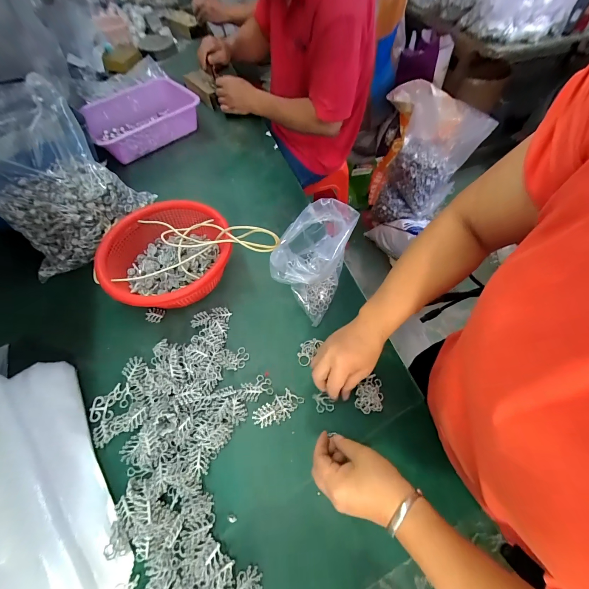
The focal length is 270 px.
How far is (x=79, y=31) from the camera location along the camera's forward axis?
94.0cm

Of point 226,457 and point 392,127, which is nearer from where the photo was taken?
point 226,457

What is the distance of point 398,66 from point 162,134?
3.155 ft

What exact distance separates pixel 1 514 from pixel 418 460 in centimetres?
51.2

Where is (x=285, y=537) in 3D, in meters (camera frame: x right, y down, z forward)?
(-0.011, 0.301, 0.337)

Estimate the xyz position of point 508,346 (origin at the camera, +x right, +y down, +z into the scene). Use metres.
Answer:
(0.160, 0.039, 0.203)

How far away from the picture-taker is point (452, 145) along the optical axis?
42.25 inches

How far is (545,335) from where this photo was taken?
0.178 metres

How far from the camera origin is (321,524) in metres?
0.343

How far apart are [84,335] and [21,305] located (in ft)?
0.519

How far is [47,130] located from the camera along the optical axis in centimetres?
48.7

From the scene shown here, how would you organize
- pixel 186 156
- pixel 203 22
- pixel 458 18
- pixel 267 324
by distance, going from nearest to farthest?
pixel 267 324 → pixel 186 156 → pixel 458 18 → pixel 203 22

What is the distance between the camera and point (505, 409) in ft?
0.649

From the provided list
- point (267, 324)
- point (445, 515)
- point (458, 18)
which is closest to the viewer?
point (445, 515)

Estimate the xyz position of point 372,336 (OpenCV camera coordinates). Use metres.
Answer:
(0.106, 0.057, 0.369)

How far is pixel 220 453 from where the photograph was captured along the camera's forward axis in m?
0.384

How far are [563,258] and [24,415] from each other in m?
0.619

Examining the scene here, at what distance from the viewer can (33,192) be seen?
504mm

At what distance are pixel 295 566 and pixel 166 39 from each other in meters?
1.527

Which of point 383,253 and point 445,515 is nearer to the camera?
point 445,515

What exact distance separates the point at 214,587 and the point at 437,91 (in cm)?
154.7

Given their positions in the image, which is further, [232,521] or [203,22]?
[203,22]

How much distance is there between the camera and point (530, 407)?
181mm
